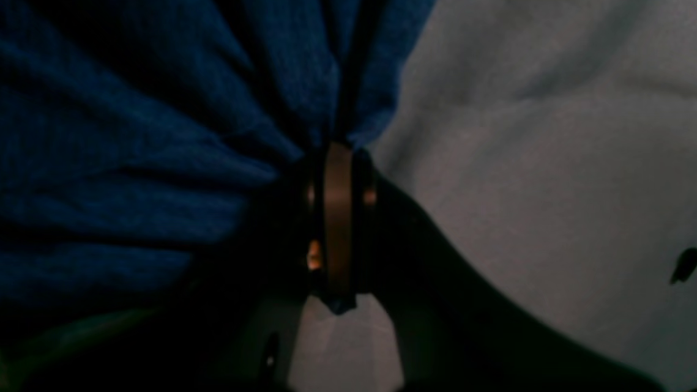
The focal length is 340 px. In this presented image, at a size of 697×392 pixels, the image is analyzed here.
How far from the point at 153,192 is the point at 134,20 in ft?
0.14

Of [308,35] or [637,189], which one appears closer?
[308,35]

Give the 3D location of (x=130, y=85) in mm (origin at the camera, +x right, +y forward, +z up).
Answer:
(-55, 83, 28)

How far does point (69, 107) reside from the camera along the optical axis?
0.08 meters

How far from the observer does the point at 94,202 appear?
0.293 ft

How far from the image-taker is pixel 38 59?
7.5 centimetres

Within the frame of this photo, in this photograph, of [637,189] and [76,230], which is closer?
[76,230]

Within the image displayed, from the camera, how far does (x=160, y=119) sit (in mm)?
86

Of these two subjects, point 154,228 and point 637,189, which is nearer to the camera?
point 154,228

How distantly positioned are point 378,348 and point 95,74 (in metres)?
0.13

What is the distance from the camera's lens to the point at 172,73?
0.08m

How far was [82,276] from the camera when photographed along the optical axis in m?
0.10

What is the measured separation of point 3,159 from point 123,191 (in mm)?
27

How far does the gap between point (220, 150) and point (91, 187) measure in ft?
0.11

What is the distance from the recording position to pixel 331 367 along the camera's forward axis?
14.0 cm

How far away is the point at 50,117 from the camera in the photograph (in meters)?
0.08

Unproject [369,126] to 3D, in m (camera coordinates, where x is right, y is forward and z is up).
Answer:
(0.006, 0.097, 0.020)

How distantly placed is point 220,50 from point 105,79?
0.03 m

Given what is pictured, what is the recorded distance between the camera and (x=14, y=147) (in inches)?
3.17

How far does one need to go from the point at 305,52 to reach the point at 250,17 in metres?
0.01

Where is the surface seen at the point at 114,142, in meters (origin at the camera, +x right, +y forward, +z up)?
(-0.060, 0.085, 0.014)
